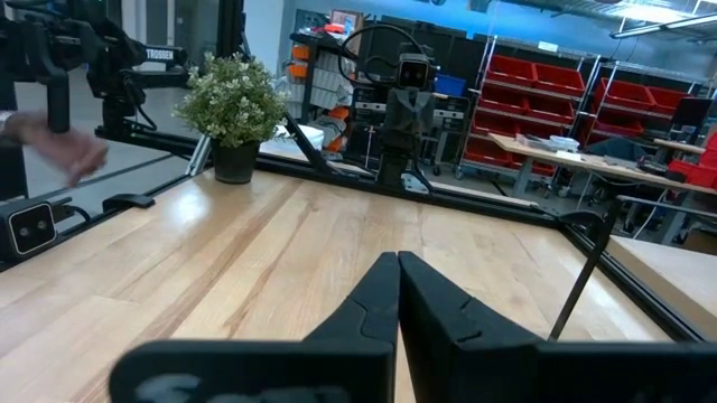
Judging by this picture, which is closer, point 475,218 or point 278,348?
point 278,348

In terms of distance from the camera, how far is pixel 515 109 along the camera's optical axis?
4.20 m

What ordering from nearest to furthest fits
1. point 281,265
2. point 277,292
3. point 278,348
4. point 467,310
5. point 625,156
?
1. point 278,348
2. point 467,310
3. point 277,292
4. point 281,265
5. point 625,156

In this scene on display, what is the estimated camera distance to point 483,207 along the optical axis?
0.75 m

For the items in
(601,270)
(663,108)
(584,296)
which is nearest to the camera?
(584,296)

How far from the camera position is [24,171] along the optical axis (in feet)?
6.64

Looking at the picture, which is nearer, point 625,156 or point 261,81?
point 261,81

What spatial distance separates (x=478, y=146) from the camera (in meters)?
4.52

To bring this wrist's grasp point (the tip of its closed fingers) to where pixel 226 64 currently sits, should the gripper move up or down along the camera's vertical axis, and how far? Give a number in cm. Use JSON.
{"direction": "up", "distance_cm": 24.4}

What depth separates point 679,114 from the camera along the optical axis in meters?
3.76

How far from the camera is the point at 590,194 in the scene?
314.0cm

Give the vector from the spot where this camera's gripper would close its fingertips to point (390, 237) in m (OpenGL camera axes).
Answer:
(0.037, -0.035, -0.458)

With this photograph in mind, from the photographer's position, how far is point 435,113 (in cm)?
57.0

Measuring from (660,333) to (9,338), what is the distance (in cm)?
66.1

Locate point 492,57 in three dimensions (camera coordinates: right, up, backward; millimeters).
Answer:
(1530, 1688, -4179)

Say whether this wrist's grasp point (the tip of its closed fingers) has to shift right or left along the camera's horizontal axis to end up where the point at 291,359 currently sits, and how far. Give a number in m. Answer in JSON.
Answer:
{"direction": "left", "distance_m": 0.017}

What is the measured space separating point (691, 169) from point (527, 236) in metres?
2.57

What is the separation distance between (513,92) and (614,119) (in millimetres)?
1241

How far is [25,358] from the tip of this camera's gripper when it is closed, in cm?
30.6

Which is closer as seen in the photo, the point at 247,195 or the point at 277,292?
the point at 277,292

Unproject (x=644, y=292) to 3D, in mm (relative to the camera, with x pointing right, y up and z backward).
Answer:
(399, -125, -503)

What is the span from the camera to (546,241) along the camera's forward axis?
675 millimetres

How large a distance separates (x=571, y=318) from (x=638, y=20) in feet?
17.44

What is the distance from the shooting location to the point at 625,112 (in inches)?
163.95

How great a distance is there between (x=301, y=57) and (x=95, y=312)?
2621 mm

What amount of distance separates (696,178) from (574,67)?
7.844 ft

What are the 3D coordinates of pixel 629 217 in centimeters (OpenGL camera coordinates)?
(235.4, -12.5, -314.8)
